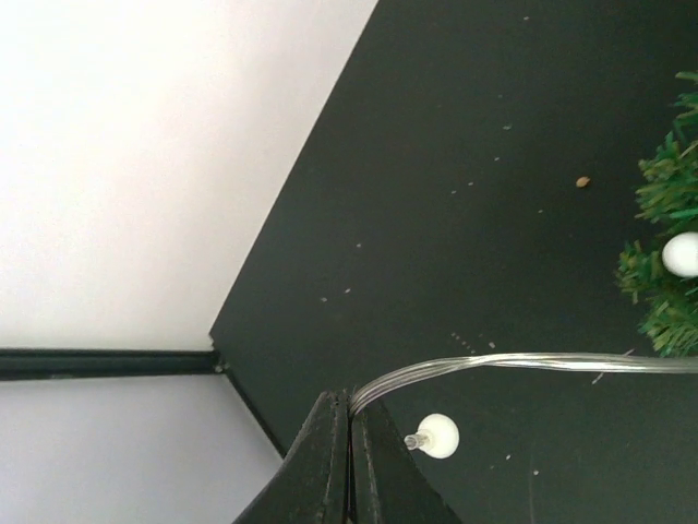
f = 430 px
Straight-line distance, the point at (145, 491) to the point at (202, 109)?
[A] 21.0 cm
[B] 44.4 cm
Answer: B
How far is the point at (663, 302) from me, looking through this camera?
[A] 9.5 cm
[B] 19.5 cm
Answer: B
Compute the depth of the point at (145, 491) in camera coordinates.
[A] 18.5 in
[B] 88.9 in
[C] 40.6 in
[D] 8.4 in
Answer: A
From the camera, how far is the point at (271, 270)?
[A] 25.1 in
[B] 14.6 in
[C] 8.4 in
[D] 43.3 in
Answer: A
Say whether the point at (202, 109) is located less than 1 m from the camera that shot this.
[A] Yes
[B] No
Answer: A
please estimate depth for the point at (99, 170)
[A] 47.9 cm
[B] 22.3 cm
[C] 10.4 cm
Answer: A
